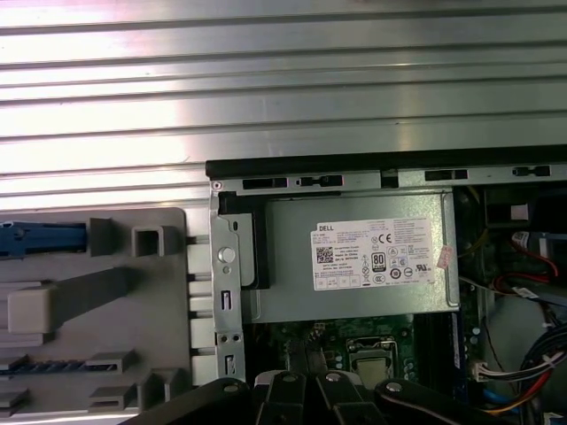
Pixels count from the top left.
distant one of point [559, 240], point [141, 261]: point [141, 261]
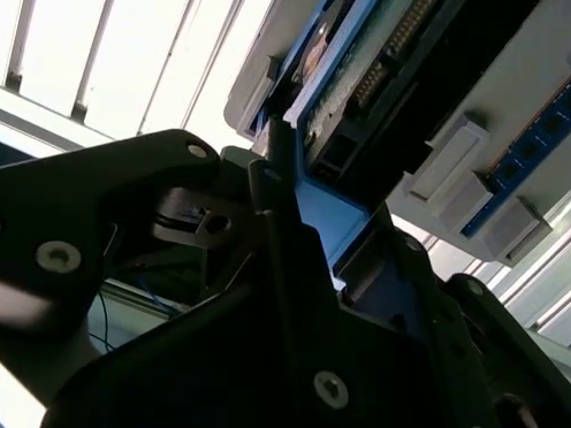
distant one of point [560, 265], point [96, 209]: point [560, 265]
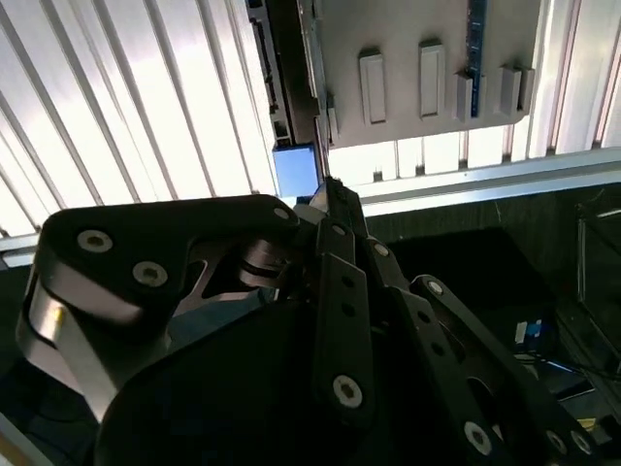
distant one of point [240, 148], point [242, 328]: point [240, 148]
